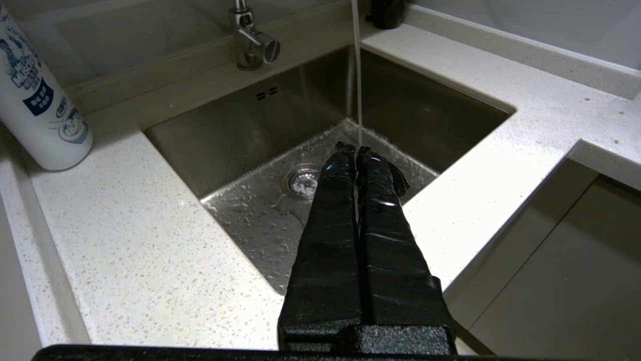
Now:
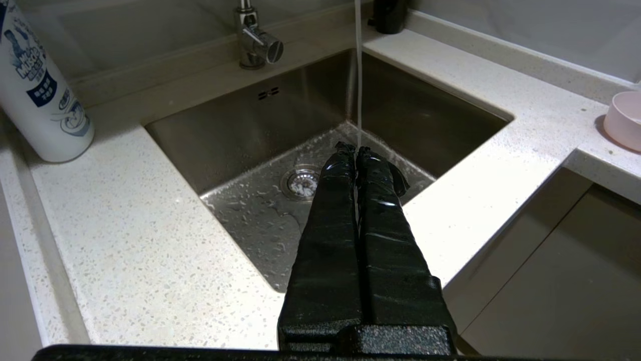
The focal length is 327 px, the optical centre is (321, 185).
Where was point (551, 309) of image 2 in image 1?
[559, 302]
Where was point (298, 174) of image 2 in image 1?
[300, 174]
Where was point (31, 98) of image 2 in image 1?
[28, 107]
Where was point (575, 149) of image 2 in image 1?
[579, 140]
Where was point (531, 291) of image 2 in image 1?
[538, 284]
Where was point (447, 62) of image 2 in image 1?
[446, 55]
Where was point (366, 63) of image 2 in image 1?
[364, 59]
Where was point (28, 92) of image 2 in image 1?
[24, 101]
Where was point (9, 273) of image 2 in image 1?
[10, 284]
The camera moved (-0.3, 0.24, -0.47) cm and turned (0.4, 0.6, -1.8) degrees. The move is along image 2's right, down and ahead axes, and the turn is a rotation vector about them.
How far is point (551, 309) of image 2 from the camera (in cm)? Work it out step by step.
Match in image 1: (559, 302)
Lens distortion: small
With the camera's turn undone = (559, 302) rotated by (-0.4, -0.6, 1.8) degrees = (551, 311)
Disparity in y = 311 - 309 = 2 px, too small to triangulate
Estimated depth ≈ 70.9 cm
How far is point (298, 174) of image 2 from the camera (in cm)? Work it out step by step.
Match in image 1: (300, 174)
Lens distortion: small
With the camera's turn undone = (300, 174) rotated by (-0.4, -0.6, 1.8) degrees = (297, 176)
Disparity in y = 176 - 174 = 2 px, too small to triangulate
Estimated depth ≈ 76.1 cm
